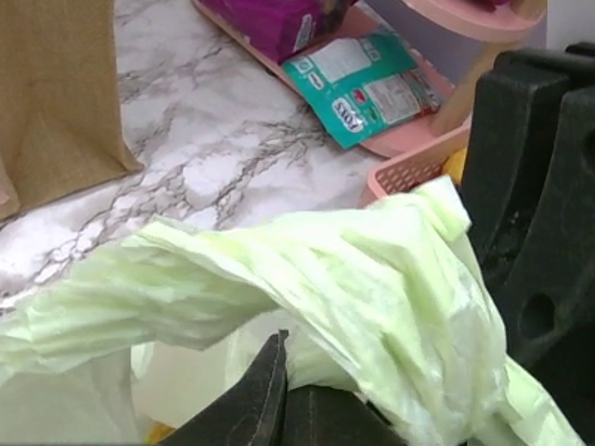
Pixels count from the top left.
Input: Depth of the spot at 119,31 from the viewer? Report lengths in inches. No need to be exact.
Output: 26 inches
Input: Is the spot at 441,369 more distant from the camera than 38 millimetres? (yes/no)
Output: Yes
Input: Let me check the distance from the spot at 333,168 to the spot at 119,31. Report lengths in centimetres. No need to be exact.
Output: 28 centimetres
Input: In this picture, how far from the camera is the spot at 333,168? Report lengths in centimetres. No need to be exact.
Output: 64 centimetres
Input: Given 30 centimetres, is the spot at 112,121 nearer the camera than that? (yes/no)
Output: No
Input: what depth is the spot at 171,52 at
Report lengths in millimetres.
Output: 670 millimetres
